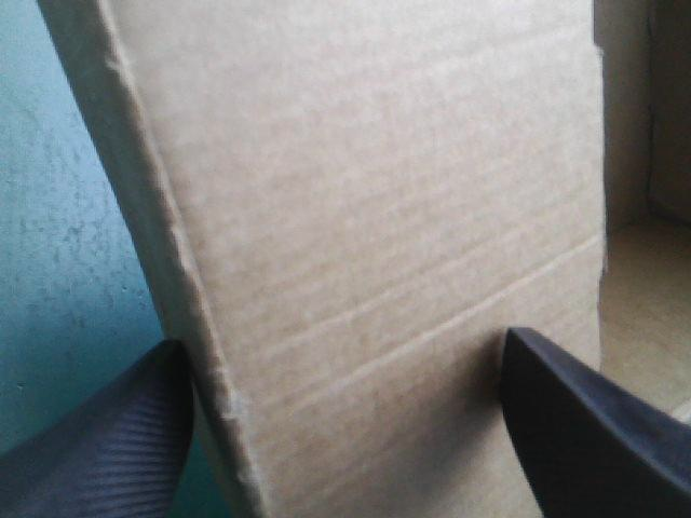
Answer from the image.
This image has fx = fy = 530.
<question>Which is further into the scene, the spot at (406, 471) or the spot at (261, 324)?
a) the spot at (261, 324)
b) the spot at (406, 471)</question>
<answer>b) the spot at (406, 471)</answer>
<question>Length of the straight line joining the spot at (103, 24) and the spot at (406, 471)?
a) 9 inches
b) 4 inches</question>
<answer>b) 4 inches</answer>
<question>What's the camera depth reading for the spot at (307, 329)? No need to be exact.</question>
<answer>4 inches</answer>
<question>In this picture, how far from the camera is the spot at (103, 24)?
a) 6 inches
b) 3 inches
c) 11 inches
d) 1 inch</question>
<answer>b) 3 inches</answer>
